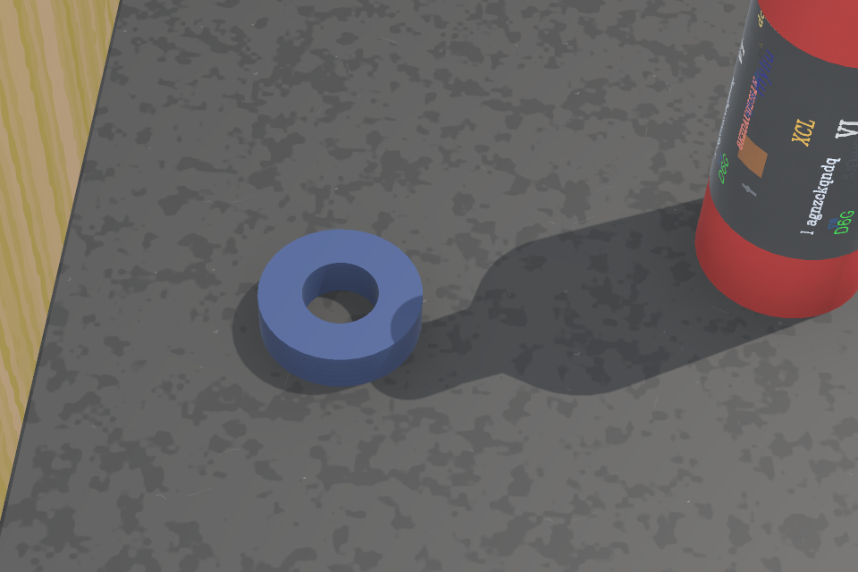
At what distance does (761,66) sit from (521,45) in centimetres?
20.7

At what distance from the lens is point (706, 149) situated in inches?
32.37

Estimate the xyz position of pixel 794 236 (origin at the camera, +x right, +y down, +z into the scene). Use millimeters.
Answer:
(148, -20, 721)

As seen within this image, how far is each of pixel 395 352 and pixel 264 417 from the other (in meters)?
0.059

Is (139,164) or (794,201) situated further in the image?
(139,164)

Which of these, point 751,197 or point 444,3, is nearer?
point 751,197

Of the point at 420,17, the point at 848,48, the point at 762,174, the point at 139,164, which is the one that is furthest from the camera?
the point at 420,17

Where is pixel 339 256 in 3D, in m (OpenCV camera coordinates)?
(-0.038, -0.012, 0.751)

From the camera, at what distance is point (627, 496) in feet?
2.314

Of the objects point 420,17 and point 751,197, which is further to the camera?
point 420,17

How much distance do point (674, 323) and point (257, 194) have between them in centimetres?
19.4

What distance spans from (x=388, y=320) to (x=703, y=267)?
0.146 meters

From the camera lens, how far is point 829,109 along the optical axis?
0.664 metres

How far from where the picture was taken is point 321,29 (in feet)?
2.829

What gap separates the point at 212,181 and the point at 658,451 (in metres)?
0.236

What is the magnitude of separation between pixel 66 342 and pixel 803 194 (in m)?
0.307

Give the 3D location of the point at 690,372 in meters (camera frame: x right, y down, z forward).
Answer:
(0.109, 0.036, 0.744)

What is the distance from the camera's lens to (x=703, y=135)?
828 millimetres

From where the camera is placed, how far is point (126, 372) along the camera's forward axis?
0.734 metres

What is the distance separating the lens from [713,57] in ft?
2.820

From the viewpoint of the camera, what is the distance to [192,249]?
2.543 ft

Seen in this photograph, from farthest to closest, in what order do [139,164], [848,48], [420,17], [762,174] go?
[420,17], [139,164], [762,174], [848,48]

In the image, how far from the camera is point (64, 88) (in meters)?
1.420
